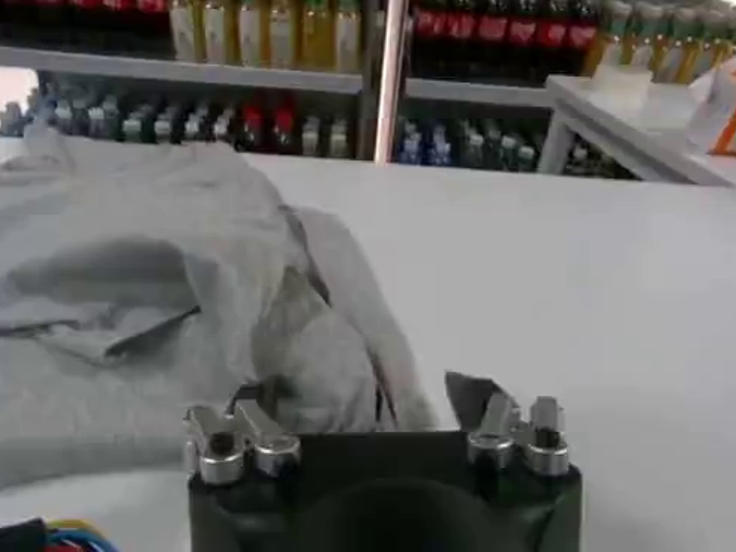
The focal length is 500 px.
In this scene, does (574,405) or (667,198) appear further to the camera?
(667,198)

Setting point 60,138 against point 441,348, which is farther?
point 60,138

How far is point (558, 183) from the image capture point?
1.635ft

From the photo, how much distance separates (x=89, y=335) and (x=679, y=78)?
4.647 ft

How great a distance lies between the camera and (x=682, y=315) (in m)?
0.319

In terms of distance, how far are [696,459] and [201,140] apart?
3.950 feet

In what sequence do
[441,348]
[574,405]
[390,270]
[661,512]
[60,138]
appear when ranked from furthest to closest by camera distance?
1. [60,138]
2. [390,270]
3. [441,348]
4. [574,405]
5. [661,512]

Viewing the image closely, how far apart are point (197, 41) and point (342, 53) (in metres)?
0.326

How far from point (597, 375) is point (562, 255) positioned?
0.424ft

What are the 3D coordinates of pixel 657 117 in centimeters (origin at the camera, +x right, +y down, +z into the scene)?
(46.2, -25.2, 80.3)

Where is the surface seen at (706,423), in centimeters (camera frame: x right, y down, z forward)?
(16.4, 7.2, 24.1)

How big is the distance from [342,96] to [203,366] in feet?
4.016

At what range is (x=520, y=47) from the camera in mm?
1162

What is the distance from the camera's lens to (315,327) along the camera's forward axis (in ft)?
0.822

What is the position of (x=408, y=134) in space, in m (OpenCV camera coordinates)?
(0.105, -0.371, 1.313)

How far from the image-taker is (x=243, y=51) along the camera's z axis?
1118mm

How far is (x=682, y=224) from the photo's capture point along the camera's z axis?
17.51 inches

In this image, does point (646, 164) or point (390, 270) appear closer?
point (390, 270)

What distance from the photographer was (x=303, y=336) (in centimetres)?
24.5

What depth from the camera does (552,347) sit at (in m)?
0.279

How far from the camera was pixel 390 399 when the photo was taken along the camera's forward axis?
233 mm

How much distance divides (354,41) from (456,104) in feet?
1.217

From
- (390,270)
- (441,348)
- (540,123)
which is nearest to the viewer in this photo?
(441,348)
